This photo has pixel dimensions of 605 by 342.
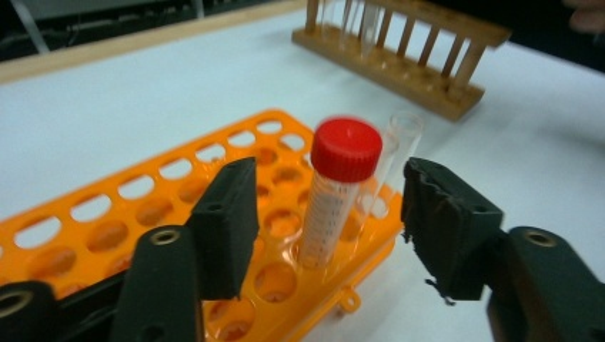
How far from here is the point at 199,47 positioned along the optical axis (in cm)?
39.0

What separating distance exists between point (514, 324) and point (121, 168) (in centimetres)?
25.5

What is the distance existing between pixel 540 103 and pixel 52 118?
0.51 metres

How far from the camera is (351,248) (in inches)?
5.83

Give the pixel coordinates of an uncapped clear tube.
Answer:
[401, 140]

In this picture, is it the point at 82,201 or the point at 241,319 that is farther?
the point at 82,201

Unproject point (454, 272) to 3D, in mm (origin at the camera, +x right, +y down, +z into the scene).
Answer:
(37, 25, 75)

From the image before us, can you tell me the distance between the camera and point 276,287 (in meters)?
0.14

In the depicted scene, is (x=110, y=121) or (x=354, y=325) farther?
(x=110, y=121)

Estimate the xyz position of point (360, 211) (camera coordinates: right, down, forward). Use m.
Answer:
(0.026, 0.018, 0.142)

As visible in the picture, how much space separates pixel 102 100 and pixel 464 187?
329mm

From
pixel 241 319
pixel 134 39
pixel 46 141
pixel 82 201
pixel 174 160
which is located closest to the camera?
pixel 241 319

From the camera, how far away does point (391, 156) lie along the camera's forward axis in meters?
0.13

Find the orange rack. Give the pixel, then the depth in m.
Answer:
(107,235), 0.146 m

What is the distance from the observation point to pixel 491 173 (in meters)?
0.27

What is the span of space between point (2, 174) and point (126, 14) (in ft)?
6.94

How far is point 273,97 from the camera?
32.4 centimetres

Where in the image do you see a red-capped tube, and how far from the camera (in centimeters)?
(341, 198), 10.0 centimeters

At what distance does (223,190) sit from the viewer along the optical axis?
0.269 ft

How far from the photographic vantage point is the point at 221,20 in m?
0.51
